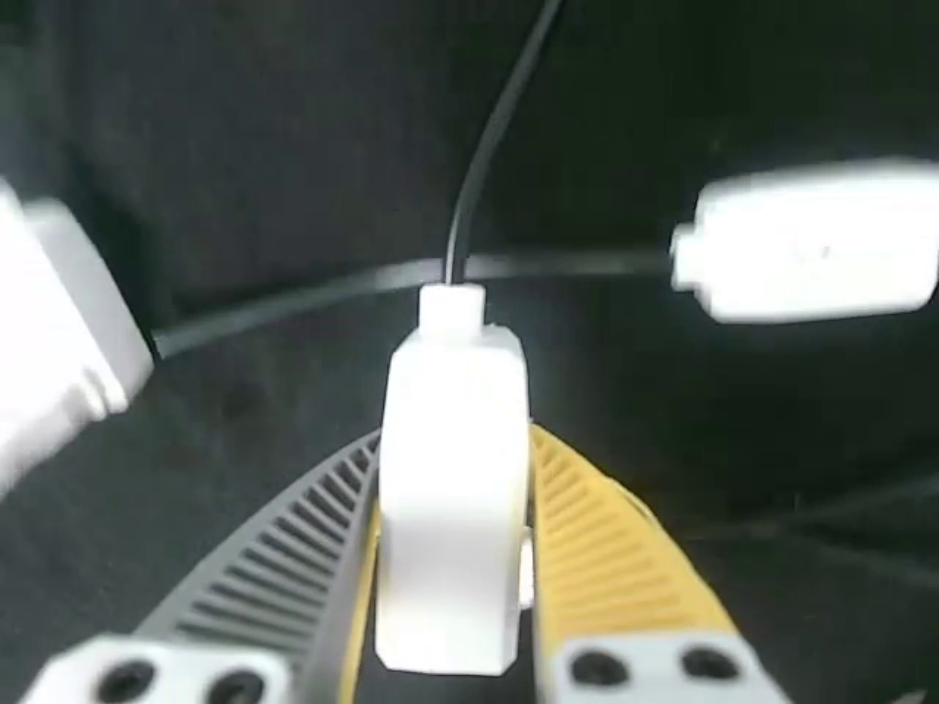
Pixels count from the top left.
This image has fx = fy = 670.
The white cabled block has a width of 24 mm.
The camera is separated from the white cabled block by 108 mm.
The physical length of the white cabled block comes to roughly 67 mm.
